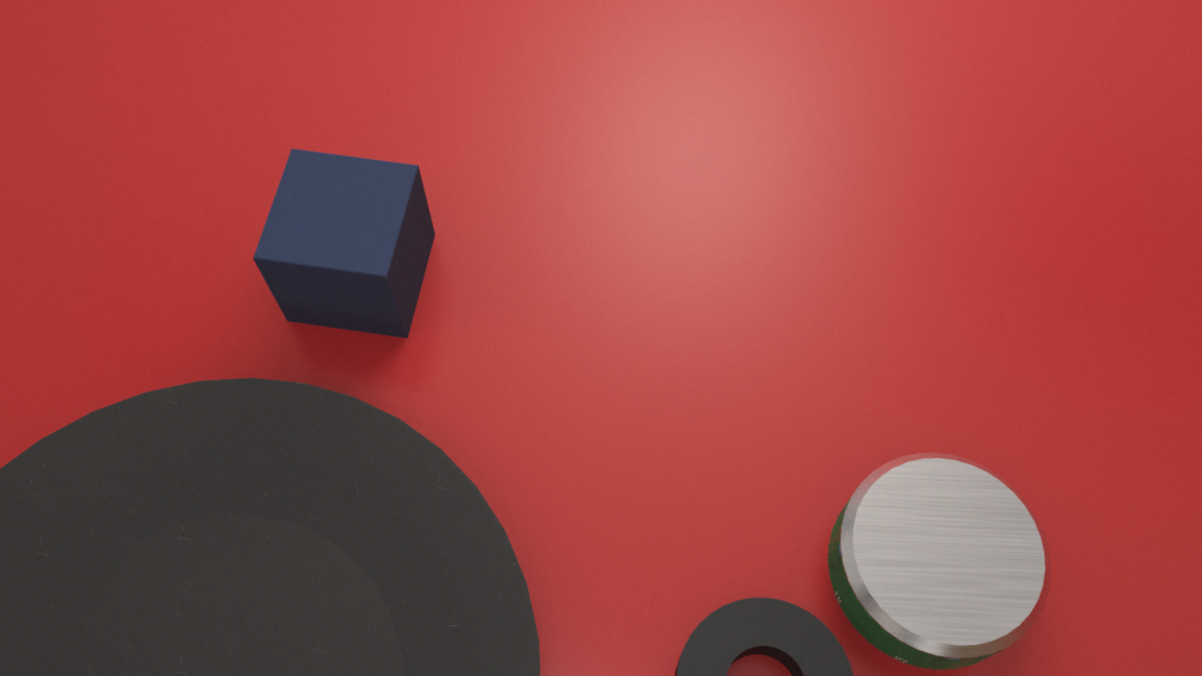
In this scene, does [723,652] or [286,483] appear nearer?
[723,652]

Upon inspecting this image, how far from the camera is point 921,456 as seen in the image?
0.45 metres

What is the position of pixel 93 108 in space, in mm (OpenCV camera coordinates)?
(-271, -123, 569)

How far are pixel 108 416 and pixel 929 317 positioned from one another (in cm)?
38.0

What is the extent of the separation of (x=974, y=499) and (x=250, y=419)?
0.31 metres

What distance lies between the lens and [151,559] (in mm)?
456

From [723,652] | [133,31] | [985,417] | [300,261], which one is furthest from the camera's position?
[133,31]

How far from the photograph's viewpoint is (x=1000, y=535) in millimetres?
432

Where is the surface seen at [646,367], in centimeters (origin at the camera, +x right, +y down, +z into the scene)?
(2.2, 1.4, 50.3)

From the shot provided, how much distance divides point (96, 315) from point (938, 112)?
0.44 m

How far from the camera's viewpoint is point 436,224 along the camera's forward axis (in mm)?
538

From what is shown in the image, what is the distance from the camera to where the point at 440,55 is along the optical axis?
1.928 ft

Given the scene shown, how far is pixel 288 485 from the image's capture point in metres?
0.47

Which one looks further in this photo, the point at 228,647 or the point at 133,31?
the point at 133,31

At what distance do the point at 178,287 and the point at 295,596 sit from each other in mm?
170

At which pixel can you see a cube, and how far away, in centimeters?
[347,242], 46.3 centimeters

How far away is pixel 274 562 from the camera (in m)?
0.46

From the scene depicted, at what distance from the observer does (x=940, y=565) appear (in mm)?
426
